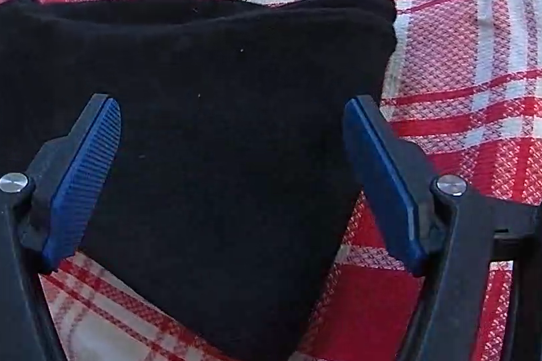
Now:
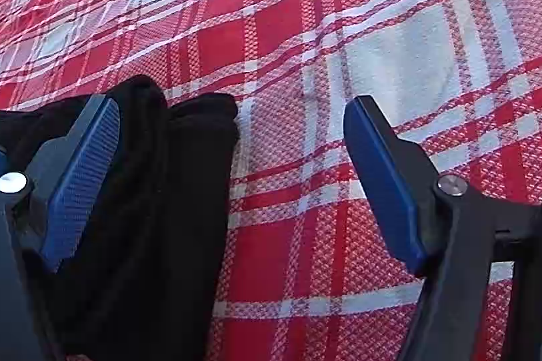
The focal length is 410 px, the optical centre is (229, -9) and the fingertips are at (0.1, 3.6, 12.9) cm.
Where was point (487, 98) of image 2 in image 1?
out of view
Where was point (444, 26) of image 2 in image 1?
out of view
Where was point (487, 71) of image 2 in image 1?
out of view
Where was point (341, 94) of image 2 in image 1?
[523, 27]
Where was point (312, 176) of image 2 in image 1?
[488, 107]
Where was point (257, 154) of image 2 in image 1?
[413, 76]
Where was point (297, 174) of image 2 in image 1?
[464, 103]
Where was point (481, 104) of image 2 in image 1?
out of view
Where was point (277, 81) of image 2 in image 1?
[442, 2]
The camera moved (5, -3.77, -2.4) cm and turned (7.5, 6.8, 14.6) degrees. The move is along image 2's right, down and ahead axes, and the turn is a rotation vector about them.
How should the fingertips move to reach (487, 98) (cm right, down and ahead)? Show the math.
Same point in image 1: out of view, so can't triangulate
Depth by eye ≈ 11.3 cm
Right of the camera ≈ 8.5 cm
Down from the camera ≈ 3.6 cm
Offset = (right, down, depth) - fingertips = (8.5, 3.6, 11.3) - (0.1, 3.6, 12.9) = (8.4, 0.0, -1.6) cm
Is that point where the fingertips would close? no
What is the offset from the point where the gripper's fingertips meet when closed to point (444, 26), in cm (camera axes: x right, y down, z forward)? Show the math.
Same point in image 1: out of view, so can't triangulate
Depth by eye ≈ 14.3 cm
Right of the camera ≈ 8.3 cm
Down from the camera ≈ 1.4 cm
Offset = (right, down, depth) - fingertips = (8.3, 1.4, 14.3) - (0.1, 3.6, 12.9) = (8.2, -2.2, 1.4) cm
Is that point where the fingertips would close? no
